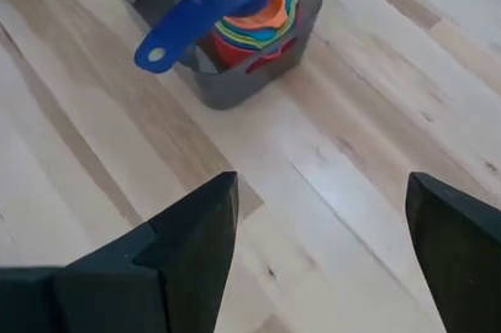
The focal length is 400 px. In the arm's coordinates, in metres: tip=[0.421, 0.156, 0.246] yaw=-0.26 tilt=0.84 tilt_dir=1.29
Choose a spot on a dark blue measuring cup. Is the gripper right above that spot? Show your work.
Dark blue measuring cup: pixel (201, 9)
Going straight down, the gripper lands at: (293, 282)
Offset right in the picture ≈ -0.068 m
Offset up in the picture ≈ 0.162 m
Picture right, in the arm's axes = (cos(yaw), sin(yaw)) = (cos(-0.26), sin(-0.26)) = (0.966, -0.257)
Picture up, in the arm's axes = (-sin(yaw), cos(yaw)) = (0.257, 0.966)
Move = offset right × picture right + offset up × picture up = -0.068 × (0.966, -0.257) + 0.162 × (0.257, 0.966) = (-0.024, 0.174) m
Target = tip + move = (0.421, 0.156) + (-0.024, 0.174) = (0.397, 0.330) m
Distance to move = √((-0.024)² + 0.174²) = 0.176 m
Lined up (within 0.02 m)? 0.176 ≥ 0.02, so no
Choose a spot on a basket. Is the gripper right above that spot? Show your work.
Basket: pixel (216, 83)
Going straight down, the gripper lands at: (293, 282)
Offset right in the picture ≈ -0.070 m
Offset up in the picture ≈ 0.157 m
Picture right, in the arm's axes = (cos(yaw), sin(yaw)) = (cos(-0.26), sin(-0.26)) = (0.966, -0.257)
Picture up, in the arm's axes = (-sin(yaw), cos(yaw)) = (0.257, 0.966)
Move = offset right × picture right + offset up × picture up = -0.070 × (0.966, -0.257) + 0.157 × (0.257, 0.966) = (-0.027, 0.170) m
Target = tip + move = (0.421, 0.156) + (-0.027, 0.170) = (0.394, 0.326) m
Distance to move = √((-0.027)² + 0.170²) = 0.172 m
Lined up (within 0.02 m)? 0.172 ≥ 0.02, so no
